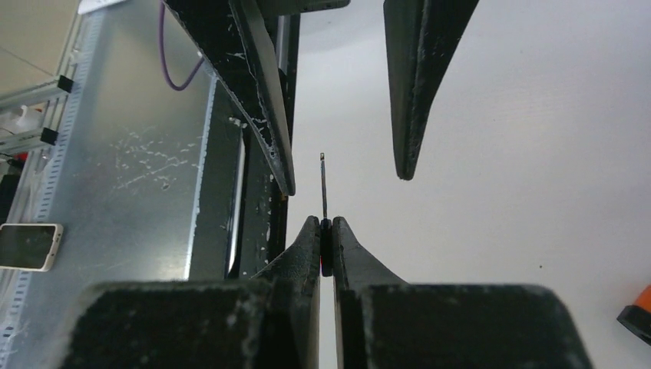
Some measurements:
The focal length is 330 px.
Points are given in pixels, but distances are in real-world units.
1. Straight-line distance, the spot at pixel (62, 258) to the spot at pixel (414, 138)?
~65.2cm
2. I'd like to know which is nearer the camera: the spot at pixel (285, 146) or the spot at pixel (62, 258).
the spot at pixel (285, 146)
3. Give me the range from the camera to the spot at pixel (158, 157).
~53.7cm
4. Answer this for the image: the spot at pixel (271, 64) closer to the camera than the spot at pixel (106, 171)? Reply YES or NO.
YES
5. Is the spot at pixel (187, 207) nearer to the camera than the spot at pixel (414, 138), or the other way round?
the spot at pixel (414, 138)
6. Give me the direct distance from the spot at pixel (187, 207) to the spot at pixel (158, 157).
~11.9cm
